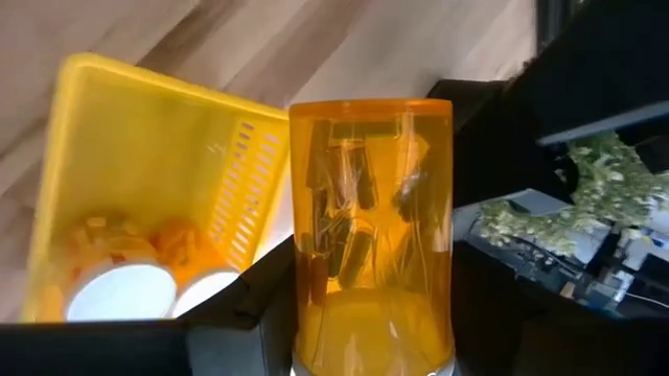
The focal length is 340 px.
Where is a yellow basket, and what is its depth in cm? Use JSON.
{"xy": [156, 136], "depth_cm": 20.2}
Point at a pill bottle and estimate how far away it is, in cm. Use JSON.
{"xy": [371, 235], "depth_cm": 7.0}
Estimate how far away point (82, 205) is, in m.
0.191
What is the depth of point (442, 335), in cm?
7.7
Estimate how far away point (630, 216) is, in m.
0.268
